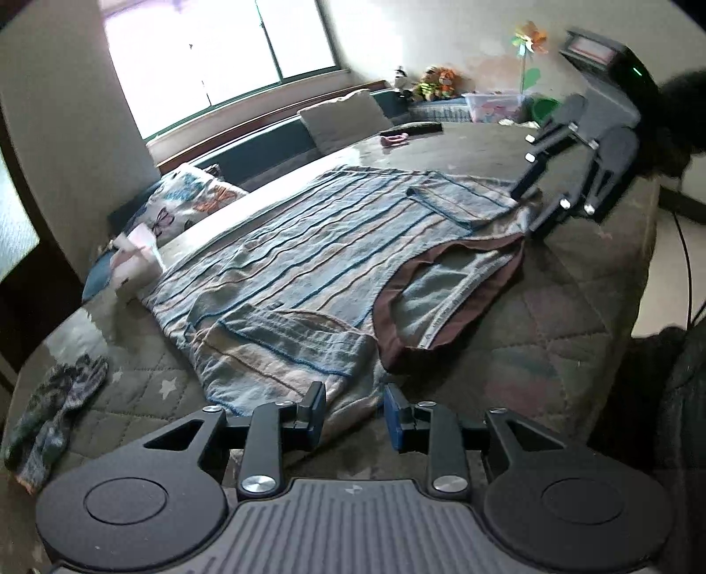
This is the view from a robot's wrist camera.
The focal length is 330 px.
Checking: how far is the table at pixel x=552, y=353 from my camera right now in centimeters?
Answer: 18.0
Checking: how far is the brown collar at pixel x=440, y=336 from my camera right now in centimeters?
Answer: 20.8
Checking: how far is the point at x=378, y=291 from my camera right now in centimeters?
Answer: 26.4
Checking: how far is the point at x=242, y=316 from my camera right now in centimeters?
Answer: 26.8
Checking: how far is the point at x=454, y=374 from my camera right now in centimeters?
Answer: 19.1
Checking: how far is the point at x=310, y=35 from my camera right now in centimeters?
Answer: 244.7
what is distance of the point at x=205, y=227 to the camera
Measure in centimeters.
Answer: 57.4
How far is the table at pixel x=552, y=353 away from the point at x=205, y=227 in centimeters?
Answer: 60.2
